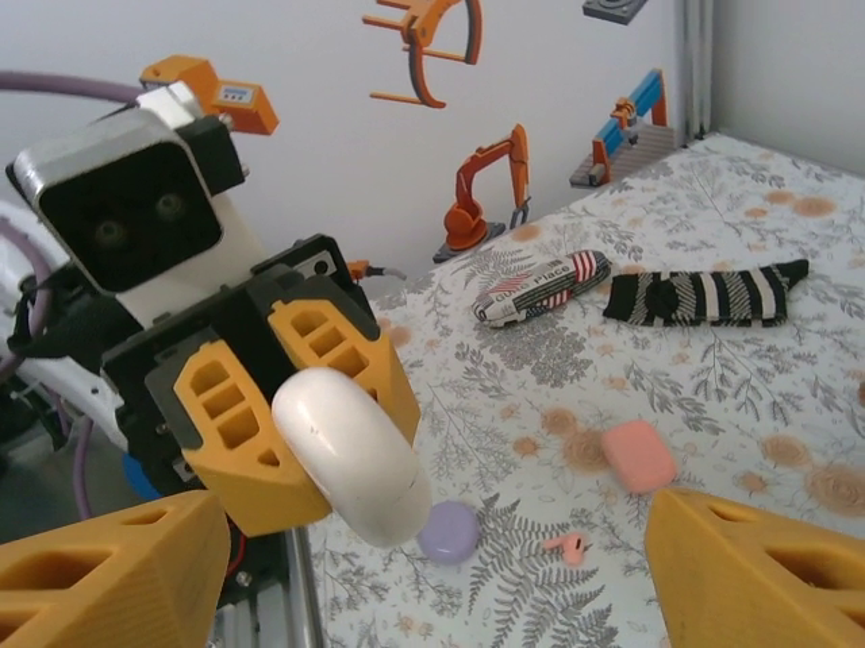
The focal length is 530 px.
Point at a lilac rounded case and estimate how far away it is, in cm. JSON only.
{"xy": [446, 531], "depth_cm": 41.8}
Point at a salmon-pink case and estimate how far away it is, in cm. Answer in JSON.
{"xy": [638, 455], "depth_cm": 41.2}
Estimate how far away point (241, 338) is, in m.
0.20
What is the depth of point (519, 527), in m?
0.42
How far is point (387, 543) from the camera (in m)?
0.13
